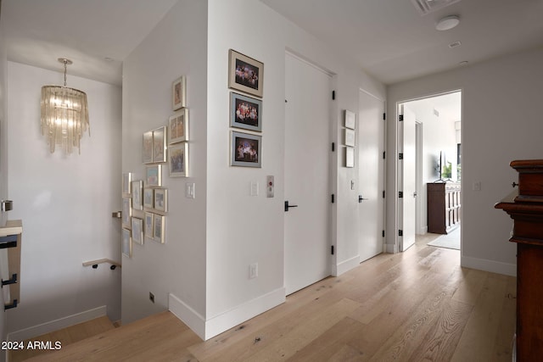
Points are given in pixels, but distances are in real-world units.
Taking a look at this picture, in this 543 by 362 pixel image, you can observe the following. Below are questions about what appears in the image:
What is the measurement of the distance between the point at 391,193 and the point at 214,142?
128 inches

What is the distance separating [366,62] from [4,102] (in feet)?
13.1

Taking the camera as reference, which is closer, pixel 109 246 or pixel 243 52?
pixel 243 52

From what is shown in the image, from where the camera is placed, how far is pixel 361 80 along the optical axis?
368cm

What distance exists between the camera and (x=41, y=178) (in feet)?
11.2

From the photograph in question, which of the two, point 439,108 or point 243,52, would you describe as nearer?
point 243,52

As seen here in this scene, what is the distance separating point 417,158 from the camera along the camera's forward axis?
18.4ft

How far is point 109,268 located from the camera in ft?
12.9

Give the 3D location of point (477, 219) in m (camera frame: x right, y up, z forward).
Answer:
(2.63, -0.50, 3.48)

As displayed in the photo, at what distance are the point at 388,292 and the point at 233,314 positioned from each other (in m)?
1.57

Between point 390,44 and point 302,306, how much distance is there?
2904 millimetres

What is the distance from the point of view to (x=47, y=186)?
11.4 ft

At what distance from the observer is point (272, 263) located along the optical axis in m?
2.41

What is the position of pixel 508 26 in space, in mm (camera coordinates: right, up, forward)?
(2312, 1506, 2660)

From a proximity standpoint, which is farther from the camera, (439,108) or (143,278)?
(439,108)

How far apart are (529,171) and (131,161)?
3.39 metres

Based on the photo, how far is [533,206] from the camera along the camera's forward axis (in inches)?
35.8

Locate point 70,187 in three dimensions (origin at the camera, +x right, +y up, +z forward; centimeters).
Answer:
(-268, -9, 364)

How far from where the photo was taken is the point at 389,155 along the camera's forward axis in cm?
429

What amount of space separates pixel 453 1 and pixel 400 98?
83.2 inches

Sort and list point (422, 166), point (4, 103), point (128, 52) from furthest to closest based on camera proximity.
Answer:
point (422, 166)
point (128, 52)
point (4, 103)

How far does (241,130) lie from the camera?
215cm

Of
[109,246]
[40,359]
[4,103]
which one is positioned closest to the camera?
[40,359]
